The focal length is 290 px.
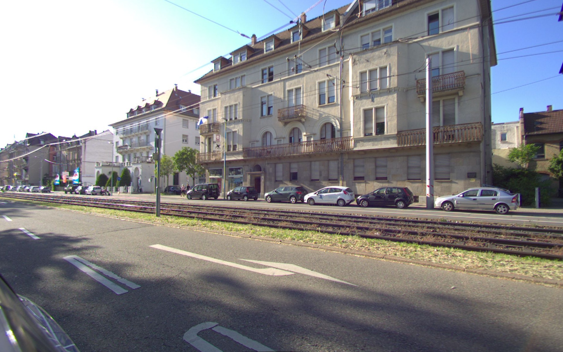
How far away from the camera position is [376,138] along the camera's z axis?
2424 centimetres

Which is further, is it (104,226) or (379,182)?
(379,182)

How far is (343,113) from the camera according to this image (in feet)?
88.4

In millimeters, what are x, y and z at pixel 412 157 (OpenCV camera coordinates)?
(10777, -1392, 23289)

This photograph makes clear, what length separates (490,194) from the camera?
16569 millimetres

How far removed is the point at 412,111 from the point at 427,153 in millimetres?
3507

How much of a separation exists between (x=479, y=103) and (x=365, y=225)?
1688 centimetres

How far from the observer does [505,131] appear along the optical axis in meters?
45.3

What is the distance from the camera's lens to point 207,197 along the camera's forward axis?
3137 cm

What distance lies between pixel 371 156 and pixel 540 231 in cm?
1648

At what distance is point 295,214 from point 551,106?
46107mm

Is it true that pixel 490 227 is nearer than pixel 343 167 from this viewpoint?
Yes

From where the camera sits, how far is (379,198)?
20.2 m

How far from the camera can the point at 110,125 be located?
71.5m

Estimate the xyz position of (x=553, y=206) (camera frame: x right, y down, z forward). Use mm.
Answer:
(18133, 2023, 19184)

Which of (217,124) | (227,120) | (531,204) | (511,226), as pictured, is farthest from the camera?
(217,124)

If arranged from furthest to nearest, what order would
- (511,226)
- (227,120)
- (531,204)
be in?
1. (227,120)
2. (531,204)
3. (511,226)

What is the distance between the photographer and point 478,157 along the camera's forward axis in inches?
806

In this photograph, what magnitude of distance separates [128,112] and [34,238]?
69410 mm

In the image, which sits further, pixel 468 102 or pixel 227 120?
pixel 227 120

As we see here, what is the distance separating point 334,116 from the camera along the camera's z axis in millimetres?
27495

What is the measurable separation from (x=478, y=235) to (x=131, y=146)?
68426mm

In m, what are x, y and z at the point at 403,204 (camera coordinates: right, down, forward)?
(8.40, 1.86, 19.37)
